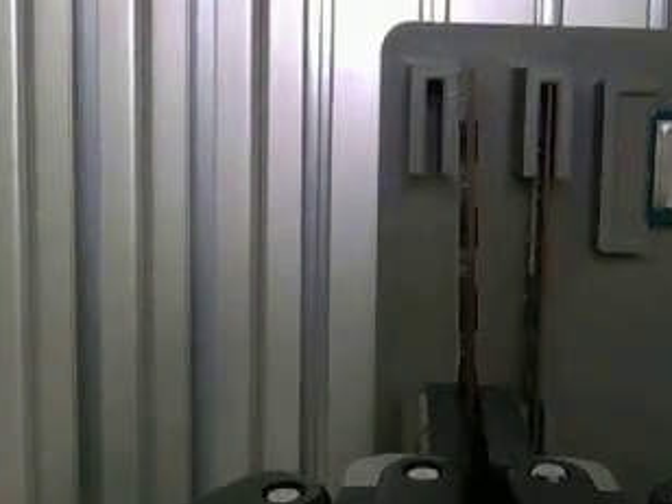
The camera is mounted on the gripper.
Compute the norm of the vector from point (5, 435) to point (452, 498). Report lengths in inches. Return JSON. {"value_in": 9.6}
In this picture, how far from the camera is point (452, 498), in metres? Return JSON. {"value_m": 0.111}
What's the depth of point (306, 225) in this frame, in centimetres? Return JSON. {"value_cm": 30.0}
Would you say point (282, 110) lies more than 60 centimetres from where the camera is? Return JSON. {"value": false}
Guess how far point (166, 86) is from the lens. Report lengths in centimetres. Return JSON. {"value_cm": 29.3}
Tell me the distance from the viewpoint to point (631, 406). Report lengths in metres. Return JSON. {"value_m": 0.296}
